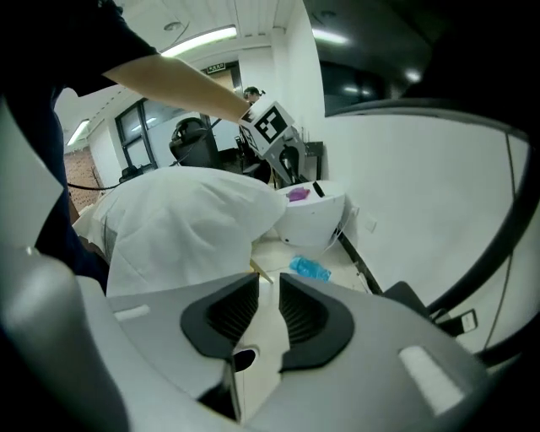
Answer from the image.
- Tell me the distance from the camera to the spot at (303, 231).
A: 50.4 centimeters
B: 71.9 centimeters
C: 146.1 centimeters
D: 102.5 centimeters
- D
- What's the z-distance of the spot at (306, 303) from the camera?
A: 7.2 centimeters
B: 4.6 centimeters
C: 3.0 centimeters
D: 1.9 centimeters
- A
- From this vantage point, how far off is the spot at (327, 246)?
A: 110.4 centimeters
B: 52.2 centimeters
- A
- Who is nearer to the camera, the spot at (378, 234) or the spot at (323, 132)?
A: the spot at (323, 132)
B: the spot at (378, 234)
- B
